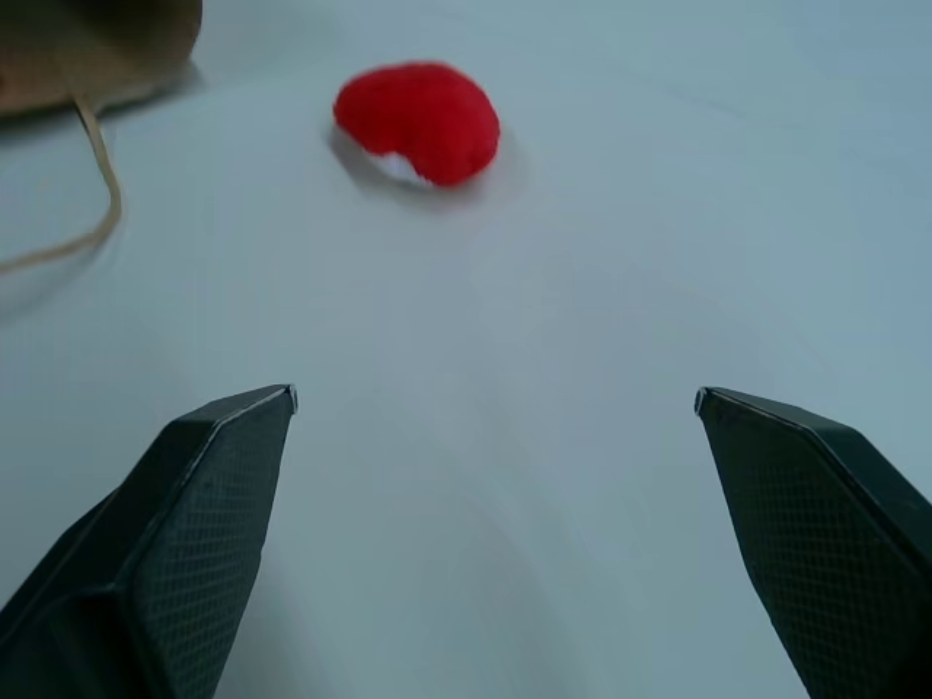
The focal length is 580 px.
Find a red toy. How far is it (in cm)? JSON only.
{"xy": [418, 120], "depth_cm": 21.3}
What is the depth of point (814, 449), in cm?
7.0
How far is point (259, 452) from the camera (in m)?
0.085
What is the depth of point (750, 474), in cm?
8.5
